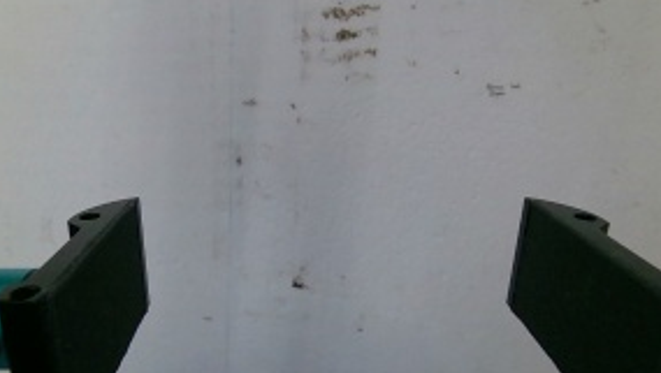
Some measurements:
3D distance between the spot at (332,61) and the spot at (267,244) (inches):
4.1
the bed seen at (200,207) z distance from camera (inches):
Not in the image.
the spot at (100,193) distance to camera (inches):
11.1
